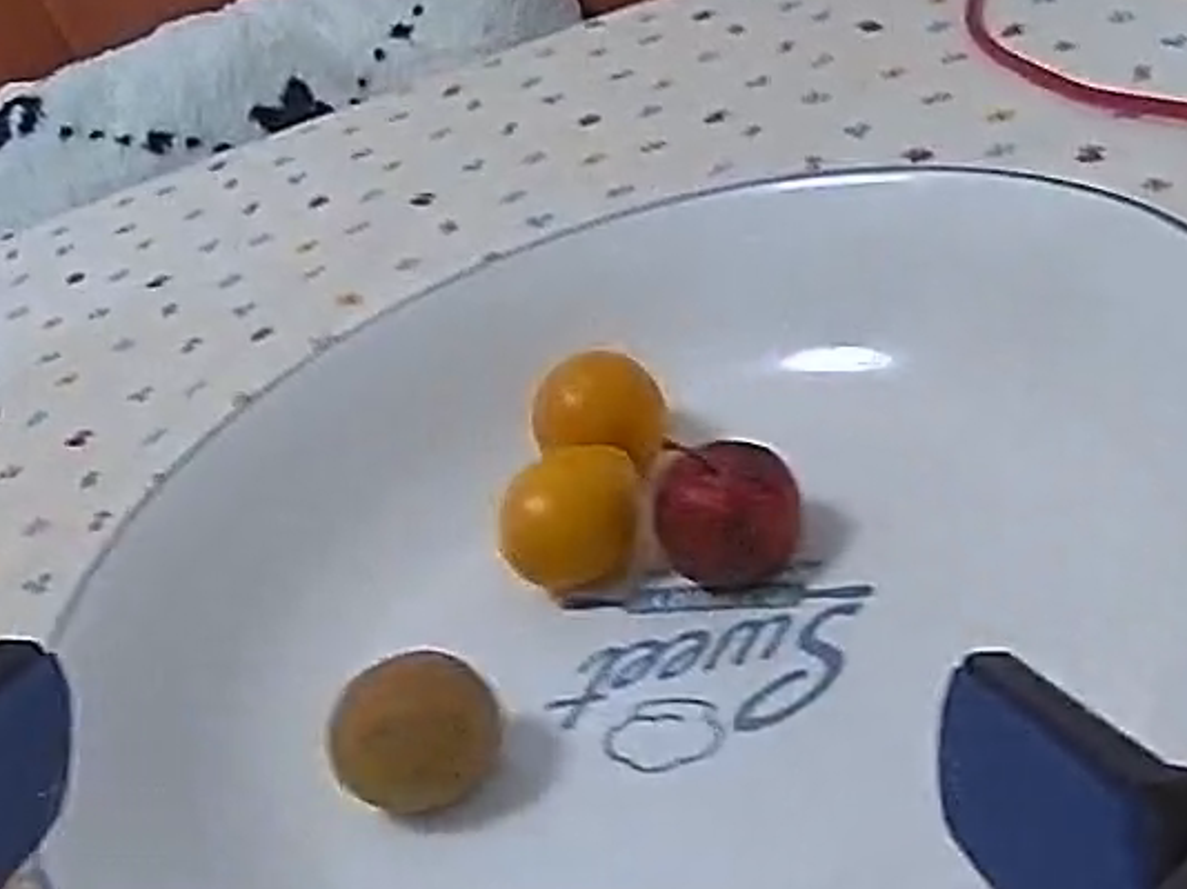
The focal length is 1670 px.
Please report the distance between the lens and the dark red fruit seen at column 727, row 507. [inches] 10.6 inches
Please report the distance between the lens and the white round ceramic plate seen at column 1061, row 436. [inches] 10.4 inches
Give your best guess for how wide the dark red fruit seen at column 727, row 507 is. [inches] 1.0 inches
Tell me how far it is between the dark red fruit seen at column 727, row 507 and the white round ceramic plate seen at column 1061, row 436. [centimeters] 5.7 centimeters
